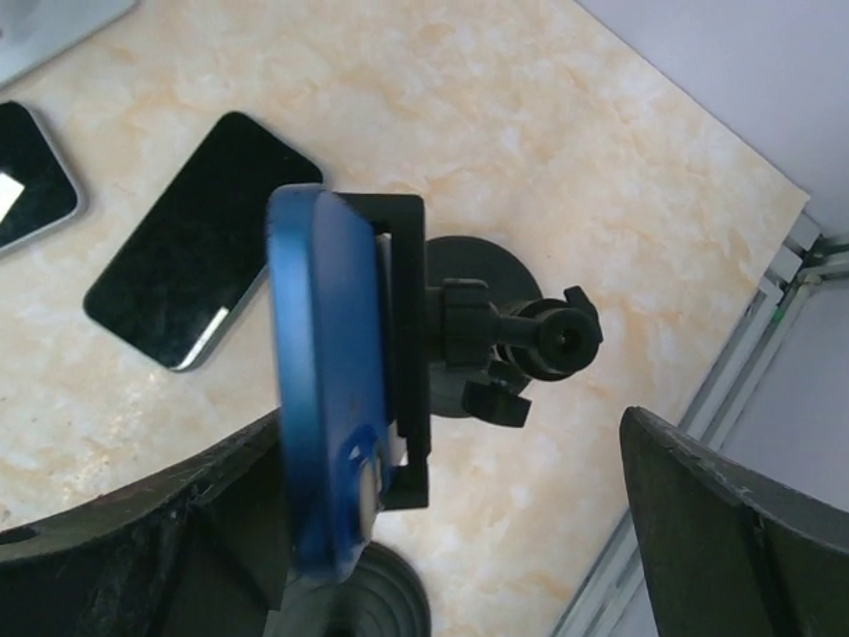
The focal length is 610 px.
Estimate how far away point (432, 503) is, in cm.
38.1
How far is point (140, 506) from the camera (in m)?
0.09
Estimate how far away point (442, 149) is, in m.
0.38
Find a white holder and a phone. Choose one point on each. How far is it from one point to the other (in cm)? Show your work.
White holder: pixel (31, 34), depth ≈ 32.9 cm
Phone: pixel (170, 292), depth ≈ 34.4 cm
Difference across the image ≈ 15.8 cm
Depth difference = 34.4 - 32.9 = 1.5 cm
Straight-line distance = sqrt(difference across the image^2 + depth difference^2) = sqrt(15.8^2 + 1.5^2) = 15.9 cm
